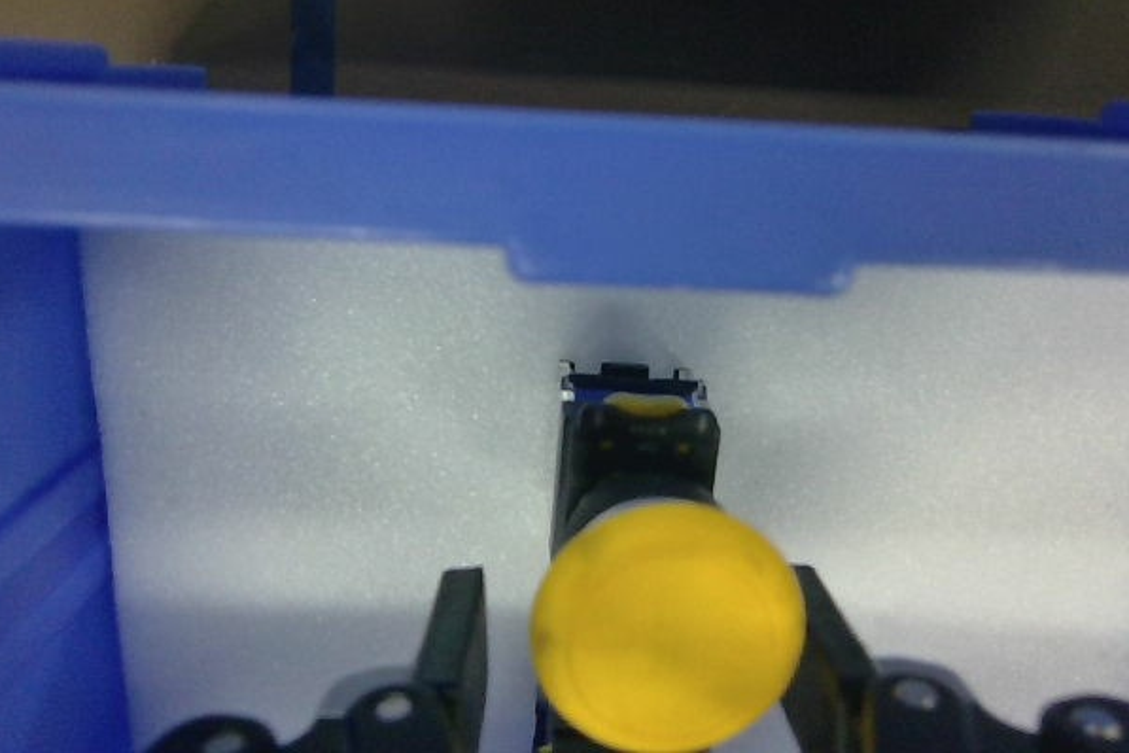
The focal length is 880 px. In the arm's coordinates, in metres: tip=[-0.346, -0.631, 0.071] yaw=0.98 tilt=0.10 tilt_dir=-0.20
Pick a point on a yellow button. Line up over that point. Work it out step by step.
Yellow button: pixel (668, 629)
Spot straight below the gripper: (626, 615)
Gap right in the picture ≈ 0.002 m
Gap up in the picture ≈ 0.018 m
Picture right, in the arm's axes = (cos(yaw), sin(yaw)) = (cos(0.98), sin(0.98)) = (0.557, 0.830)
Picture up, in the arm's axes = (-sin(yaw), cos(yaw)) = (-0.830, 0.557)
Move = gap right × picture right + gap up × picture up = 0.002 × (0.557, 0.830) + 0.018 × (-0.830, 0.557) = (-0.014, 0.012) m
New position = tip + move = (-0.346, -0.631) + (-0.014, 0.012) = (-0.360, -0.619) m
Distance to move = √((-0.014)² + 0.012²) = 0.018 m
Already lined up (within 0.02 m)? 0.018 < 0.02, so yes
